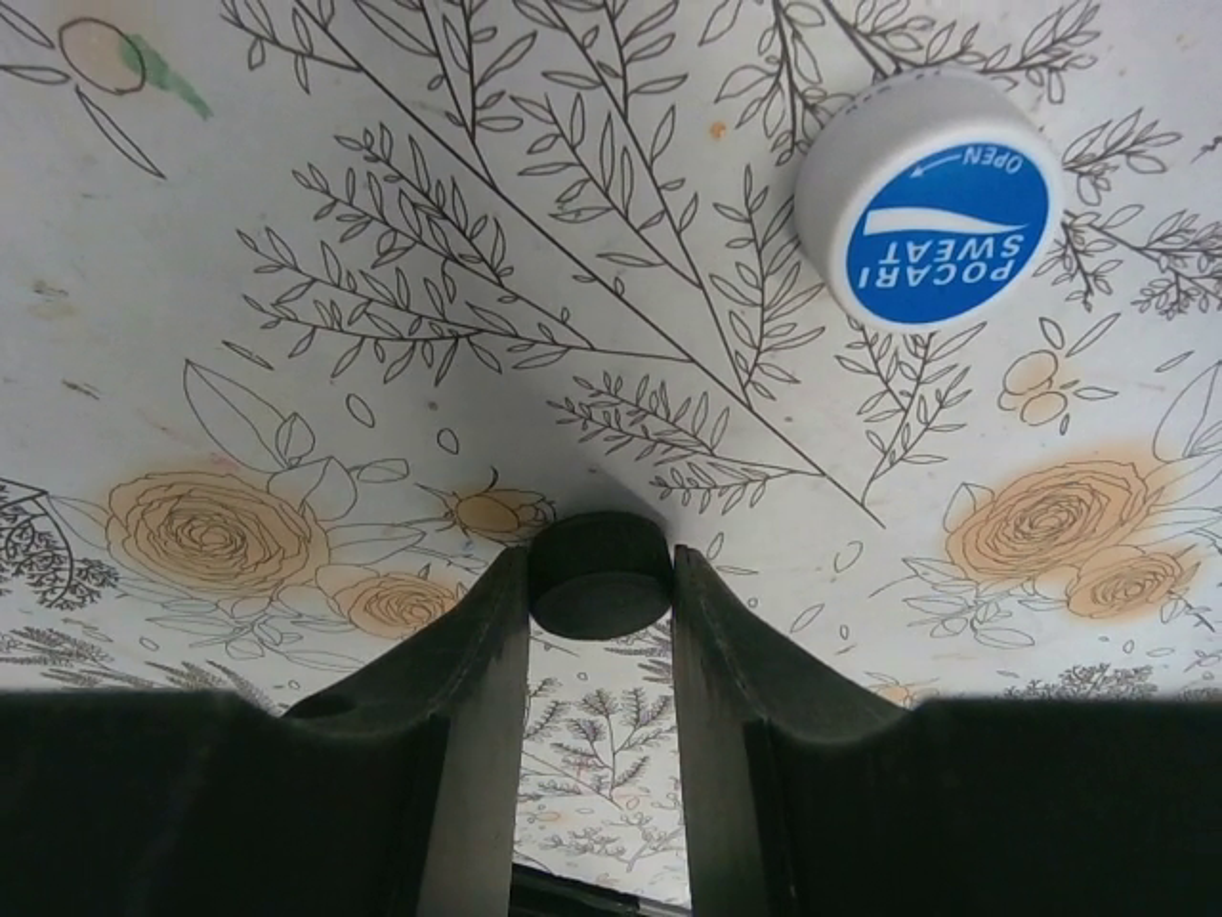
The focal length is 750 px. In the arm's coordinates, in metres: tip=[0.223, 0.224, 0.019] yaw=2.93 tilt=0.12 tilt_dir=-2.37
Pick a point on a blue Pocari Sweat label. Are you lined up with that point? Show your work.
Blue Pocari Sweat label: at (951, 228)
Going straight down, the gripper lands at: (604, 563)
Error right in the image ~ 0.043 m
Error up in the image ~ 0.076 m
Image right, in the arm's axes = (cos(yaw), sin(yaw)) = (cos(2.93), sin(2.93)) = (-0.978, 0.210)
Image up, in the arm's axes = (-sin(yaw), cos(yaw)) = (-0.210, -0.978)
Move = error right * image right + error up * image up = 0.043 * (-0.978, 0.210) + 0.076 * (-0.210, -0.978) = (-0.058, -0.065) m
Target = tip + move = (0.223, 0.224) + (-0.058, -0.065) = (0.165, 0.159) m
Distance to move = sqrt((-0.058)**2 + (-0.065)**2) = 0.087 m
Lined up (within 0.02 m)? 0.087 >= 0.02, so no
